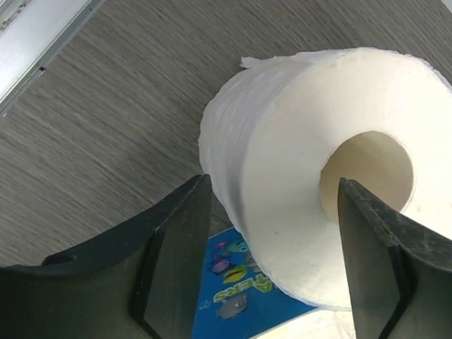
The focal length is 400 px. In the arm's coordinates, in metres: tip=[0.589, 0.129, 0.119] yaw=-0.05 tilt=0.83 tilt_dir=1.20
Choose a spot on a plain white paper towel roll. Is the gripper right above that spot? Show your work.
Plain white paper towel roll: at (319, 116)
Where the gripper would land: (271, 185)
Offset right in the picture ≈ 0.014 m
Offset up in the picture ≈ 0.026 m
Picture right, in the arm's axes = (cos(yaw), sin(yaw)) = (cos(-0.05), sin(-0.05)) = (0.999, -0.050)
Picture up, in the arm's axes = (-sin(yaw), cos(yaw)) = (0.050, 0.999)
Move = offset right × picture right + offset up × picture up = 0.014 × (0.999, -0.050) + 0.026 × (0.050, 0.999) = (0.015, 0.025) m
Target = tip + move = (0.589, 0.129) + (0.015, 0.025) = (0.604, 0.154) m
Distance to move = √(0.015² + 0.025²) = 0.029 m
Lined up (within 0.02 m)? 0.029 ≥ 0.02, so no
